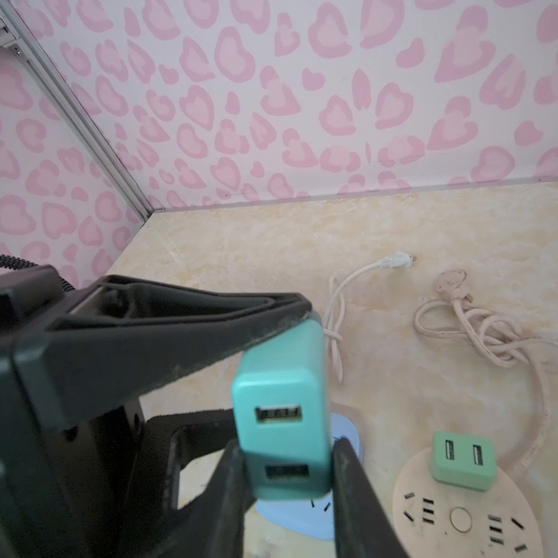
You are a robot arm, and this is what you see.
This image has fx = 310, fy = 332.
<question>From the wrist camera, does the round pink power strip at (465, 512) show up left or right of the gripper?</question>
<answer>Right!</answer>
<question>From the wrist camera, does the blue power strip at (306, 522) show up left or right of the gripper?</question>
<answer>Right!</answer>
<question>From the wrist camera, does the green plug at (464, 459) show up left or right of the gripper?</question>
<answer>Right!</answer>
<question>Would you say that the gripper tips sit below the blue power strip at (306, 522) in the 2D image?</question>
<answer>No.</answer>
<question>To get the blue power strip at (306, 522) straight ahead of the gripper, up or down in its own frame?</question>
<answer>Move the gripper down.</answer>
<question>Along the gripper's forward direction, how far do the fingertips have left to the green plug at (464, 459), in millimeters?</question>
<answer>83mm more.</answer>
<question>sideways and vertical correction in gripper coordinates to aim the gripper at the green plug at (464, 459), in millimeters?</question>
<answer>It's 130mm right and 121mm down in the gripper's frame.</answer>
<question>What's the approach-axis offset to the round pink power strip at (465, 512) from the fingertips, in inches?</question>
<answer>Close to 3.0in.</answer>
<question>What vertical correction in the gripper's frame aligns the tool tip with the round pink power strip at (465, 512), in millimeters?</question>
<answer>Move 170mm down.</answer>
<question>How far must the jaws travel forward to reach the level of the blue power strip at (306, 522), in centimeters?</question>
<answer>That'd be 9.0cm.</answer>
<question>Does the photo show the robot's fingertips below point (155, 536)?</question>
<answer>No.</answer>
